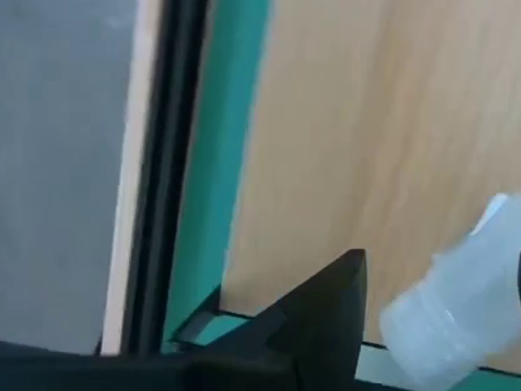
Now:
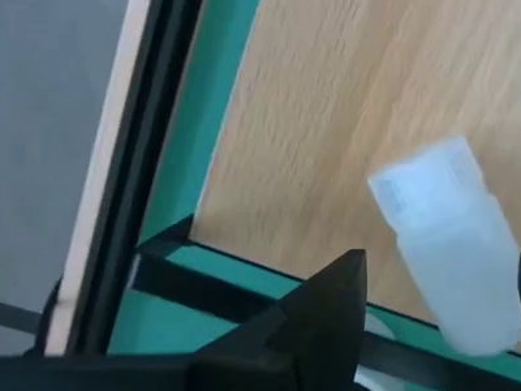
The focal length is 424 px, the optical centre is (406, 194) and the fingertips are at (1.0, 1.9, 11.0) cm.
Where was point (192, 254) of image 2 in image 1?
[224, 329]
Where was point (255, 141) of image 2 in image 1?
[273, 206]
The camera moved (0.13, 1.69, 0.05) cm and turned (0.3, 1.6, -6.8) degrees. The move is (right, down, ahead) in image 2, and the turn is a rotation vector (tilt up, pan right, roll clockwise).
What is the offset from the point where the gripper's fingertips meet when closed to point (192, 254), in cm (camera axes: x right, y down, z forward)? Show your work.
In image 1: (224, 329)
Lens distortion: small
With the camera's turn undone = (224, 329) rotated by (-0.3, -1.6, 6.8) degrees = (194, 310)
Shift in y = 310 - 254 = 56 px
Pixels from centre = 310 - 194 = 116 px
Depth = (focal length * move down - pixels from centre * move ahead) / shift = (424 * 1.69 - 116 * 0.05) / 56 = (716.56 - 5.8) / 56 = 710.76 / 56 = 12.7 cm
Right of the camera = (x - centre x) * depth / focal length = (192 - 406) * 12.7 / 424 = -6.4 cm
Down from the camera = (y - centre y) * depth / focal length = (254 - 194) * 12.7 / 424 = 1.8 cm
From the fingertips = (right, down, depth) - fingertips = (-6.4, 1.8, 12.7) - (1.0, 1.9, 11.0) = (-7.4, -0.1, 1.7) cm
Is that point where the fingertips would close? no
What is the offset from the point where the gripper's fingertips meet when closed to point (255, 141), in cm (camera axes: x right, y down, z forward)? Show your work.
In image 1: (273, 206)
Lens distortion: small
With the camera's turn undone = (273, 206) rotated by (-0.3, -1.6, 6.8) degrees = (259, 192)
Shift in y = 192 - 141 = 51 px
Pixels from centre = 192 - 194 = -2 px
Depth = (focal length * move down - pixels from centre * move ahead) / shift = (424 * 1.69 - (-2) * 0.05) / 51 = (716.56 - (-0.1)) / 51 = 716.66 / 51 = 14.1 cm
Right of the camera = (x - centre x) * depth / focal length = (255 - 406) * 14.1 / 424 = -5.0 cm
Down from the camera = (y - centre y) * depth / focal length = (141 - 194) * 14.1 / 424 = -1.8 cm
From the fingertips = (right, down, depth) - fingertips = (-5.0, -1.8, 14.1) - (1.0, 1.9, 11.0) = (-6.0, -3.7, 3.1) cm
Is that point where the fingertips would close? no
